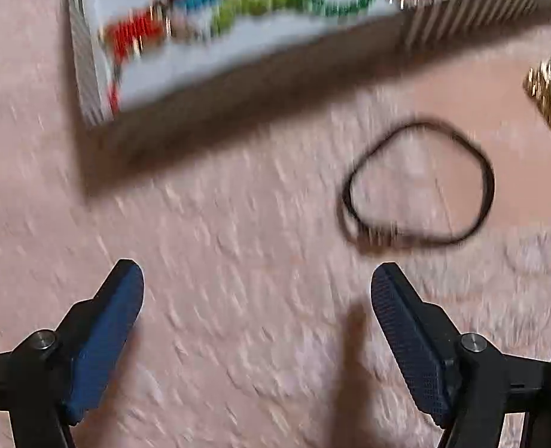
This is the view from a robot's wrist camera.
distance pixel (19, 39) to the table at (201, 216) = 216 millimetres
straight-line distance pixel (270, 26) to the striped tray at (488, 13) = 130 millimetres
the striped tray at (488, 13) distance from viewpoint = 161 millimetres
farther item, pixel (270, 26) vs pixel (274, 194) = Pixel (270, 26)
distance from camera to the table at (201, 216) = 152 millimetres
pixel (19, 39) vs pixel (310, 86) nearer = Pixel (310, 86)
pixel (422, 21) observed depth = 148 millimetres
